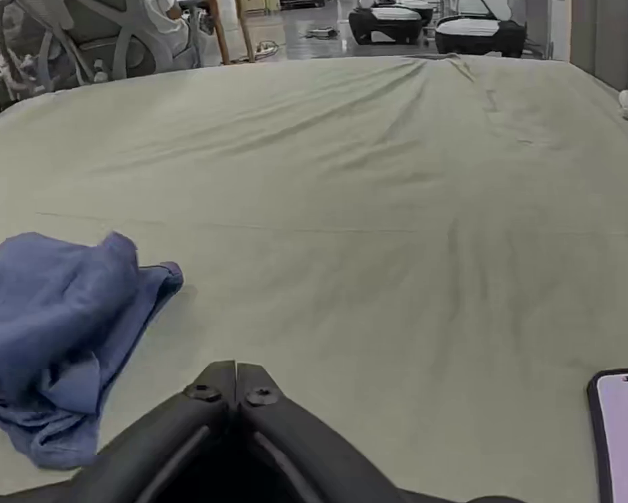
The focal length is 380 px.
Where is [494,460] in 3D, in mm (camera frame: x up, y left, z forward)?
(-128, -114, 202)

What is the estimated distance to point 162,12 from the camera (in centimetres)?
112.3

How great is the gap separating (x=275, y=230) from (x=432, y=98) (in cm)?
46.8

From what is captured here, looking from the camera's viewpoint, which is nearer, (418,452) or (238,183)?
(418,452)

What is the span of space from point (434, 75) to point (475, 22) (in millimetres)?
2261

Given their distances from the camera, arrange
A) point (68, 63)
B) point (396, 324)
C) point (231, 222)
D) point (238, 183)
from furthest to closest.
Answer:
point (68, 63) > point (238, 183) > point (231, 222) > point (396, 324)

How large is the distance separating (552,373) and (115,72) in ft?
4.870

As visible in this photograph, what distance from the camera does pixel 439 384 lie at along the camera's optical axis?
248 mm

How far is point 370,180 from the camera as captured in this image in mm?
453

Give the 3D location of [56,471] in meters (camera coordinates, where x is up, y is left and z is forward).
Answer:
(-0.155, 0.159, 0.190)

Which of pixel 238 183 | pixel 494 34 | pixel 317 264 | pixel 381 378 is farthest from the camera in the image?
pixel 494 34

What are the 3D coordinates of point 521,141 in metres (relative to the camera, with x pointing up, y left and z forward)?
(0.151, -0.317, 0.514)

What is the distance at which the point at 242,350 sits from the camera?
0.908 ft

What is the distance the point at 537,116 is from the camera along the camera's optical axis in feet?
1.909

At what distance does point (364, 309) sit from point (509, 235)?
17.4 cm

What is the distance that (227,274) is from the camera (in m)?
0.341

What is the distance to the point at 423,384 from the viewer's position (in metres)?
0.250

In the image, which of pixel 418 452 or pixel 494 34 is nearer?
pixel 418 452

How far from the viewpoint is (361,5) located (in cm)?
321.2

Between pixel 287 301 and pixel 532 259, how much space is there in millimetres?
229

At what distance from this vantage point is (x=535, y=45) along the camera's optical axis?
2620 millimetres

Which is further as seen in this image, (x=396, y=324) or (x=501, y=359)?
(x=396, y=324)

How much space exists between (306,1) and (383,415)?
25.074 ft
